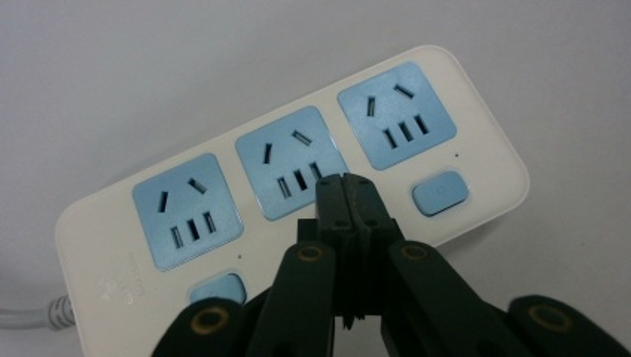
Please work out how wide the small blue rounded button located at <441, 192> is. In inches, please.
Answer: 0.5 inches.
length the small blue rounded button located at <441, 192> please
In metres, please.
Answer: 0.019 metres.
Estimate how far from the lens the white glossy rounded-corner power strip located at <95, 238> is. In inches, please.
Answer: 4.7 inches.
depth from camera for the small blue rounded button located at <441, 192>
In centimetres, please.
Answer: 11.4 centimetres.
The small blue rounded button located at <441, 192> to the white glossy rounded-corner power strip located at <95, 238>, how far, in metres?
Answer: 0.127 metres.
